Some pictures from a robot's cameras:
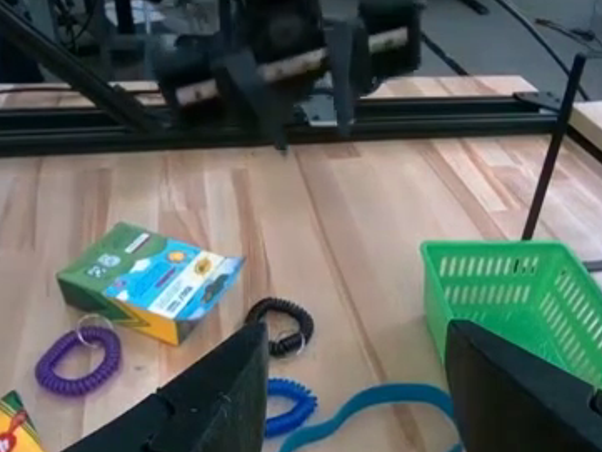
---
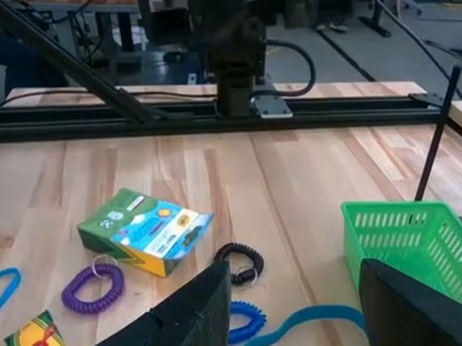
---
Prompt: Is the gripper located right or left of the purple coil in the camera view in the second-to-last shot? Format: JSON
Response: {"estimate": "right"}

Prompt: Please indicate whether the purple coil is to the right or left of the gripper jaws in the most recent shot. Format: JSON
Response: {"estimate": "left"}

